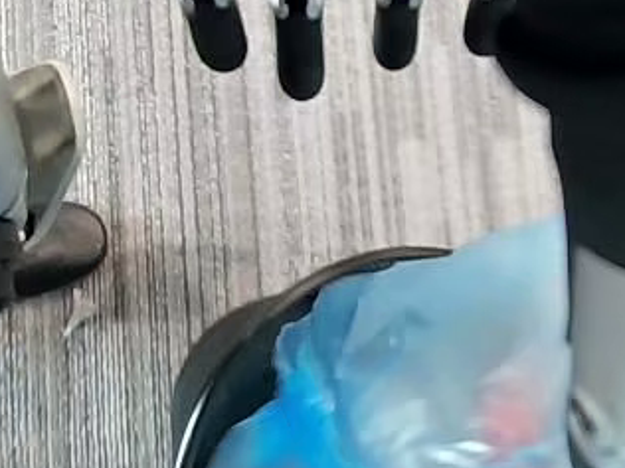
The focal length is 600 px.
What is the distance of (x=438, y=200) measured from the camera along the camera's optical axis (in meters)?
0.54

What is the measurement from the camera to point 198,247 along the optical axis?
1.631 ft

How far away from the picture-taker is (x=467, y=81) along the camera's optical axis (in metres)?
0.56

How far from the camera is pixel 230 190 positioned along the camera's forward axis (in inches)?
19.87

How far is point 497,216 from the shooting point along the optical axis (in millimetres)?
556

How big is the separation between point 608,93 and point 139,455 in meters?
0.49

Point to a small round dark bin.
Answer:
(198, 395)

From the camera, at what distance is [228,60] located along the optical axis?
6.18 inches

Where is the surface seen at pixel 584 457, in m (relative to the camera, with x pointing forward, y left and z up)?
(0.083, -0.038, -0.031)

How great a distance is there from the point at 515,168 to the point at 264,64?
26.0 cm

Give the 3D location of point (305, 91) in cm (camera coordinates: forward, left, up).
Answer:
(18.1, 0.2, 4.4)

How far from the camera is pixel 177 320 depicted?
1.609 feet

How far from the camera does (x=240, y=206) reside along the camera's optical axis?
0.51 meters

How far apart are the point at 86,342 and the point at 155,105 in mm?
194
